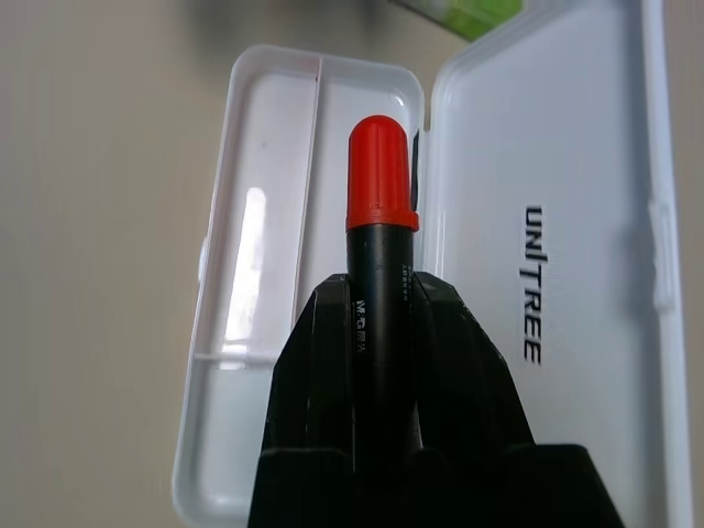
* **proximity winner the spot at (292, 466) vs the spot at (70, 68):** The spot at (292, 466)
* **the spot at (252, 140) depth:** 190 mm
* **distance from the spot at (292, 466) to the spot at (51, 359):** 152 mm
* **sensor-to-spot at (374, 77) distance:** 196 mm
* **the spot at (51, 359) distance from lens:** 168 mm
